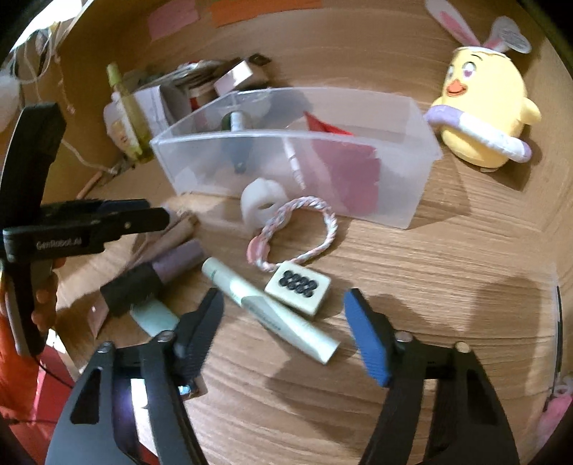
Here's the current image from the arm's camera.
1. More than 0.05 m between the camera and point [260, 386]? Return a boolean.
true
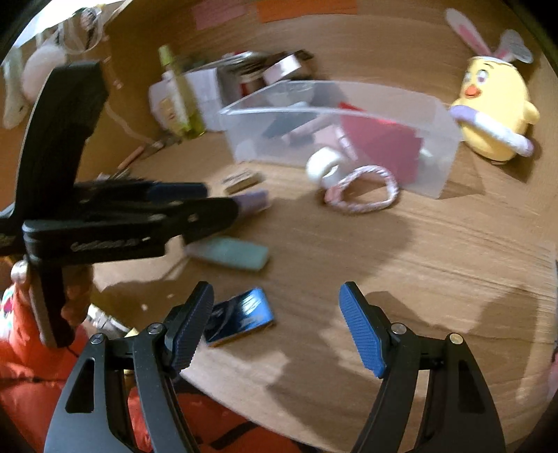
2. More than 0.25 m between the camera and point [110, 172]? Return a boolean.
true
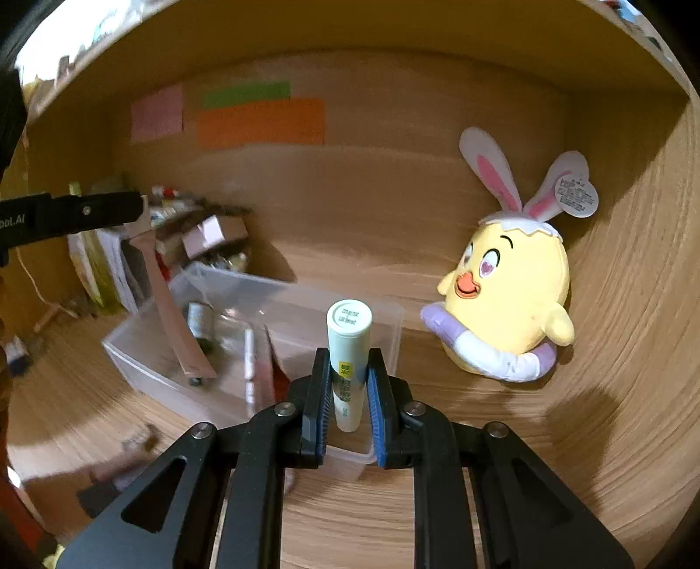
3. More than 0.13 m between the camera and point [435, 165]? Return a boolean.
true
